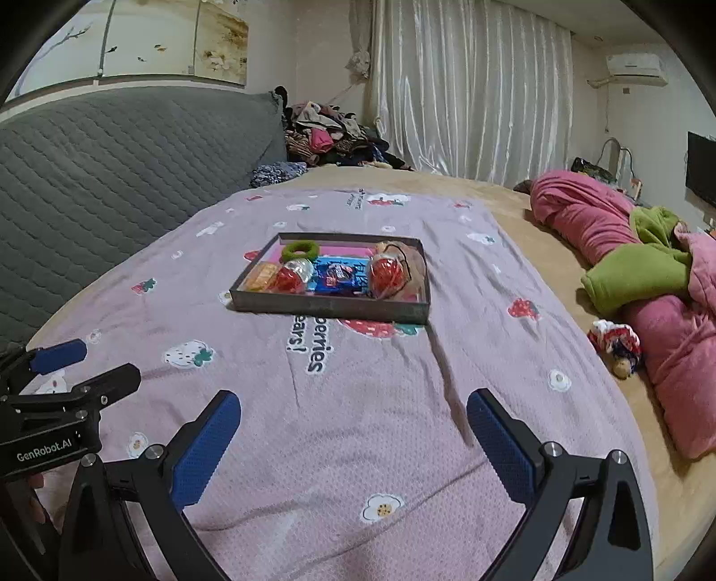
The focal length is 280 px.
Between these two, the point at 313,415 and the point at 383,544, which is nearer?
the point at 383,544

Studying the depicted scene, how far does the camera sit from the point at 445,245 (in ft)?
1.894

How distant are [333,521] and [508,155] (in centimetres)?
309.2

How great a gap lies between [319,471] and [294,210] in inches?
28.42

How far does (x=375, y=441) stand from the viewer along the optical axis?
227 millimetres

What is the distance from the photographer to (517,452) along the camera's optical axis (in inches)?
2.59

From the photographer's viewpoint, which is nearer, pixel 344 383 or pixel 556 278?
pixel 344 383

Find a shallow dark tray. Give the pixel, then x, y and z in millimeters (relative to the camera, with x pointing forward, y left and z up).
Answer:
[331, 309], at (391, 34, 4)

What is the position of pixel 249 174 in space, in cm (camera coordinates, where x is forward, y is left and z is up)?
(121.6, 54.8, 71.7)

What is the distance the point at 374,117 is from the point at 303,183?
1598 millimetres

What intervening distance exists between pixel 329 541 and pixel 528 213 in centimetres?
123.0

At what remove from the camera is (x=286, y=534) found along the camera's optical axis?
0.156 m

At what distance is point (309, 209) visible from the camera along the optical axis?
76.2cm

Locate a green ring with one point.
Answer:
(299,250)

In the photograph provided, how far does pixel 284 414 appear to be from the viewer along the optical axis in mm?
249

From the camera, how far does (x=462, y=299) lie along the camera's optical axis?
16.65 inches

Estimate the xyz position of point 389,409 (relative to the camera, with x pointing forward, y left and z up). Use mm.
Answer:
(256, -33, -95)

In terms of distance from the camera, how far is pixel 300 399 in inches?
10.53

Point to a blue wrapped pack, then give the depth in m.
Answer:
[338, 277], 0.427 m

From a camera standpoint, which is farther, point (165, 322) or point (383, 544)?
point (165, 322)
